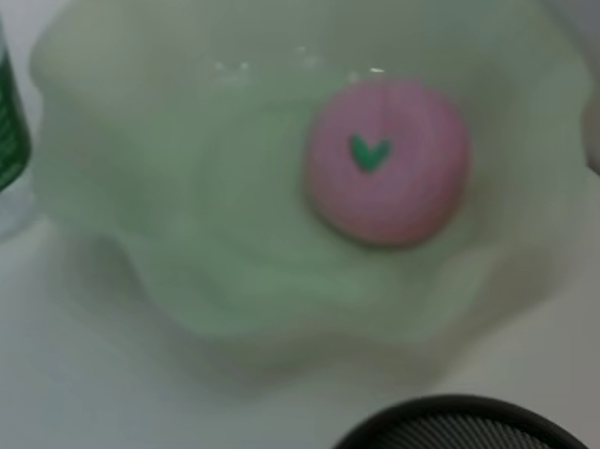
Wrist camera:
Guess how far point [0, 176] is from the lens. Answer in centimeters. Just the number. 37.9
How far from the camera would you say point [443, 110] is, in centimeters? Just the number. 39.2
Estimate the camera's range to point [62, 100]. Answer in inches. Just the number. 15.1
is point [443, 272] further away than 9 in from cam Yep
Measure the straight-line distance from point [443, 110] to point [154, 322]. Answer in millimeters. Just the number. 138
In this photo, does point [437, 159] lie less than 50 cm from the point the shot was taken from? Yep
